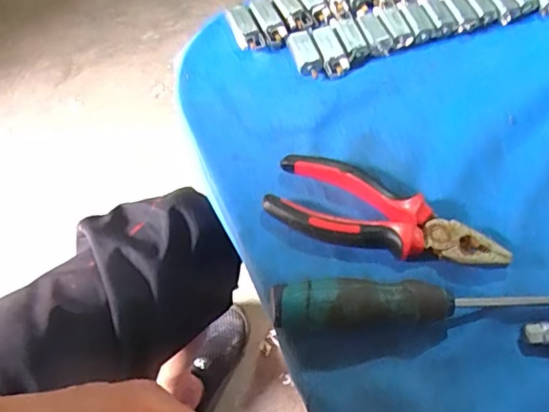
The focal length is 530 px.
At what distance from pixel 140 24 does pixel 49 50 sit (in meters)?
0.223

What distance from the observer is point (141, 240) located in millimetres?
508

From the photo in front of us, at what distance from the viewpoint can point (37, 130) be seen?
1.244m

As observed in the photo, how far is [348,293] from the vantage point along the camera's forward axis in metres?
0.299

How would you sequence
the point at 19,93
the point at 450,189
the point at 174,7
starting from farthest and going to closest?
1. the point at 174,7
2. the point at 19,93
3. the point at 450,189

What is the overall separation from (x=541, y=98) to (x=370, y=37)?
0.468ft

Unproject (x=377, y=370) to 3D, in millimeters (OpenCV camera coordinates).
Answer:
(60, 96, 307)

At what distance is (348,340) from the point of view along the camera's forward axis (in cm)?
30.8

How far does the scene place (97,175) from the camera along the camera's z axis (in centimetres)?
130.7

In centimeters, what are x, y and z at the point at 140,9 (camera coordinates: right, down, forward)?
(-33.1, -48.8, 131.4)

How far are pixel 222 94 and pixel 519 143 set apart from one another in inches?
8.87

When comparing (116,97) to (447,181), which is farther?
(116,97)

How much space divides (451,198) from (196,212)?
0.263 meters

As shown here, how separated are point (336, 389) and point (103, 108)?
3.533 feet

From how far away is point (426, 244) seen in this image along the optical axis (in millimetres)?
331

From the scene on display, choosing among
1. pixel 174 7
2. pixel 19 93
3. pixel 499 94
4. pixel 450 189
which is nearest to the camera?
pixel 450 189

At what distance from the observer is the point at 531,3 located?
0.439 m

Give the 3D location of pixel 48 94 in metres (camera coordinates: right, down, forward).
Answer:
(-0.511, -0.252, 1.211)

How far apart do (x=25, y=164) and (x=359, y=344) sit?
117.9cm

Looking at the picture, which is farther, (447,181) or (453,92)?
(453,92)

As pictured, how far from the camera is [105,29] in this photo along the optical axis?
128.5 centimetres

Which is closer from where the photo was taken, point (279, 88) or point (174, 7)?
point (279, 88)

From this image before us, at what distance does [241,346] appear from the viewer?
0.913 meters
